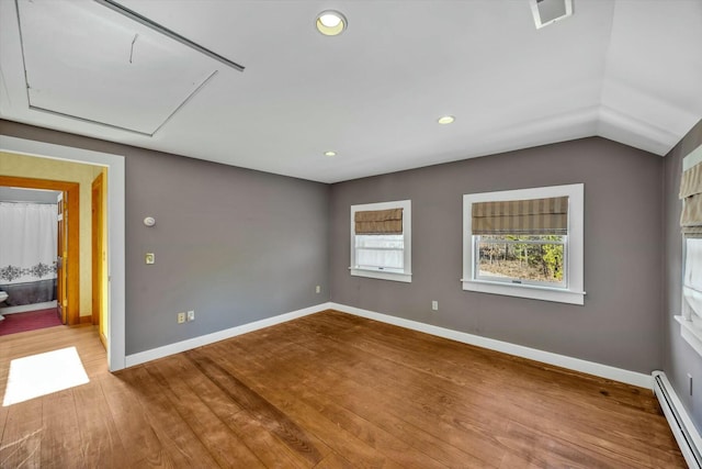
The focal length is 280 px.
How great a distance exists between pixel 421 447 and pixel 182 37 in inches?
112

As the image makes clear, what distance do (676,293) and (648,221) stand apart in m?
0.74

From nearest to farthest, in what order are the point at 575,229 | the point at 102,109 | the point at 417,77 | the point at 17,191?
1. the point at 417,77
2. the point at 102,109
3. the point at 575,229
4. the point at 17,191

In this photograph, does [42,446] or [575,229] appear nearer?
[42,446]

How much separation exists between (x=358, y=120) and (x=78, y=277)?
518cm

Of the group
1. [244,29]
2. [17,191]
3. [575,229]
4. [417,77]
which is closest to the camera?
[244,29]

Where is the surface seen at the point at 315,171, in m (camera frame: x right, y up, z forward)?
(-0.57, 1.00, 4.49)

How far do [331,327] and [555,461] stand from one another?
3.03 meters

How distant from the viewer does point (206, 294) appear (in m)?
3.78

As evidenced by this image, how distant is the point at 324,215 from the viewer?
17.8 feet

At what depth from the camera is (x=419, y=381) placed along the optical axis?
2.80 metres

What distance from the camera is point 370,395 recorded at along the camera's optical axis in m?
2.57

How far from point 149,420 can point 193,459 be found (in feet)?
2.25

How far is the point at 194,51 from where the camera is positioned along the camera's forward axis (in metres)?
1.50

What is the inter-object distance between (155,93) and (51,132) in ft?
5.22

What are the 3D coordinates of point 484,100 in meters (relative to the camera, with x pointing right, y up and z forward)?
(1.00, 1.00, 2.11)

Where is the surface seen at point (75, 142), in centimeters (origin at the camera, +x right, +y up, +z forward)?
(-273, 91, 278)

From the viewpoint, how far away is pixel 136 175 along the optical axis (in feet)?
10.5

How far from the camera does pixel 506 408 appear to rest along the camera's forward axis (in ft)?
7.77

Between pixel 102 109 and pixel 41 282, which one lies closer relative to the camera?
pixel 102 109

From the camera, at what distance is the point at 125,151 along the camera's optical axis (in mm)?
3105

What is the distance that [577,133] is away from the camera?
2.81m

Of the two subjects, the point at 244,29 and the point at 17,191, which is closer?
the point at 244,29
